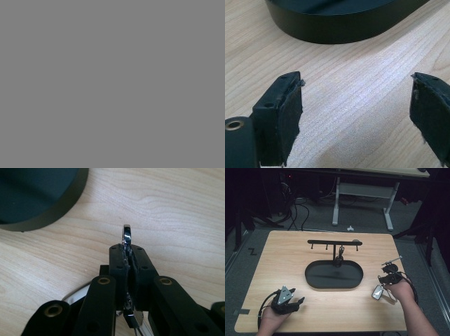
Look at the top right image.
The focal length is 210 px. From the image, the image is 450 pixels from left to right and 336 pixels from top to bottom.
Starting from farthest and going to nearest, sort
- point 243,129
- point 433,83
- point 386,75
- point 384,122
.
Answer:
1. point 386,75
2. point 384,122
3. point 433,83
4. point 243,129

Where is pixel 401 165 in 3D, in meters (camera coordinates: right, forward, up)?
(0.037, 0.120, -0.047)

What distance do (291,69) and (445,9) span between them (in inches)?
6.13

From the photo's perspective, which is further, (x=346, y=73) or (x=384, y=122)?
(x=346, y=73)

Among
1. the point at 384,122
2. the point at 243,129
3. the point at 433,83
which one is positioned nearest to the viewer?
the point at 243,129

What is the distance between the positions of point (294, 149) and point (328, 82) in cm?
5.5

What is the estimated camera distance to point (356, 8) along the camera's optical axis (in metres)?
0.20

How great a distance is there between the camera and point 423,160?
0.12 m

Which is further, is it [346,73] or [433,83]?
[346,73]

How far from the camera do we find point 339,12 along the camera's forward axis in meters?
0.20

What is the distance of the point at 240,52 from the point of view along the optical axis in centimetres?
18.4

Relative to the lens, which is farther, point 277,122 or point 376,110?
point 376,110

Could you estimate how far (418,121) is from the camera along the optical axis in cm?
9.5

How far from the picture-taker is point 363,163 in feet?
0.40

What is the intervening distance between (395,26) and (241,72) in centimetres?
14.1

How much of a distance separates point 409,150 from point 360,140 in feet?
0.10

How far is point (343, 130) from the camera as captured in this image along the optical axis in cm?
13.5

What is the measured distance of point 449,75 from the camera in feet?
0.50

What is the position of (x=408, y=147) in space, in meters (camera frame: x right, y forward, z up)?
(0.043, 0.126, -0.039)

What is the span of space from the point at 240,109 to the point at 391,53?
125 millimetres

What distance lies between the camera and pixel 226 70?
17.3cm

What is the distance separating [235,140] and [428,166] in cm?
10.5

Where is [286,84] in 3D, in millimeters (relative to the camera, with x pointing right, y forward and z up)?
(-22, 88, 0)
